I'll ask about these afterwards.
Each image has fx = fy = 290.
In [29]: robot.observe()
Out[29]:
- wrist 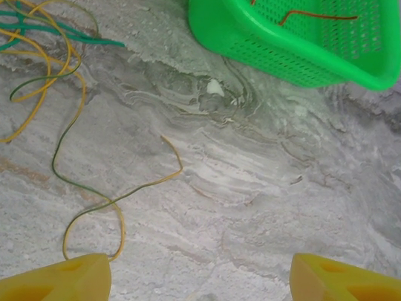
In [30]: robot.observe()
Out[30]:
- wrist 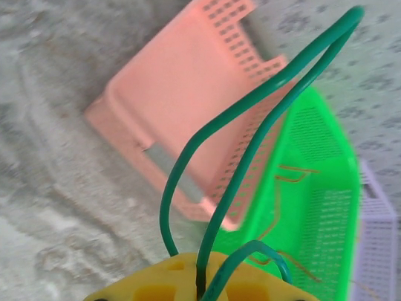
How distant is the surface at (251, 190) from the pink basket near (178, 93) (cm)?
16.8cm.
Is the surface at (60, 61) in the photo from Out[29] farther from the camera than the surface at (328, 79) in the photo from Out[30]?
No.
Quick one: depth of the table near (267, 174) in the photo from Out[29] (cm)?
32.7cm.
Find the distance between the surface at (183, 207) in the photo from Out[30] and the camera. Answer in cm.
35.9cm.
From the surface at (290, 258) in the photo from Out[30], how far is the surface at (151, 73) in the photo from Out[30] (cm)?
39.3cm.
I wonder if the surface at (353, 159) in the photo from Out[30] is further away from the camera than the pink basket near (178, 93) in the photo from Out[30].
Yes.
